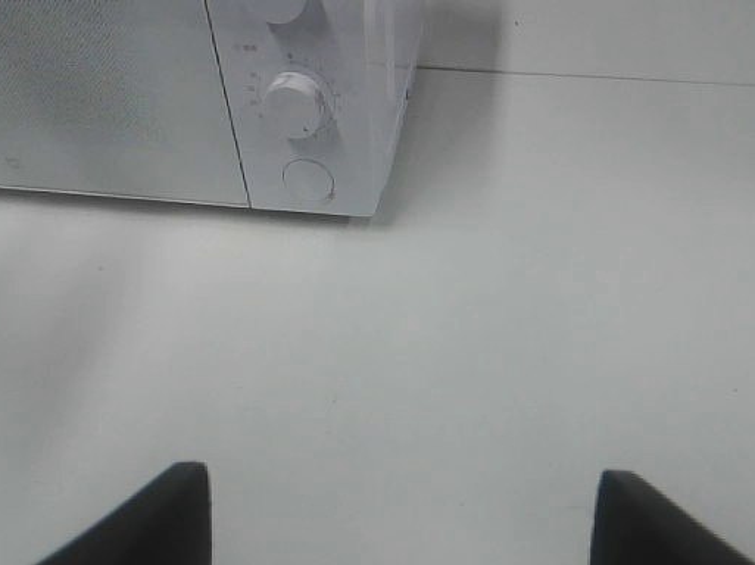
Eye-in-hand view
The alignment correction needed for the microwave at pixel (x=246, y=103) in the gripper frame is 9 centimeters to the left and 4 centimeters up.
The arm's lateral step to align the jaws with the round button at pixel (x=308, y=180) is 6 centimeters to the left.
In the gripper's forward direction, the gap from the tips to the microwave measures 37 centimeters.
Along where the gripper points, the separation between its tips and the round button at pixel (x=308, y=180) is 39 centimeters.
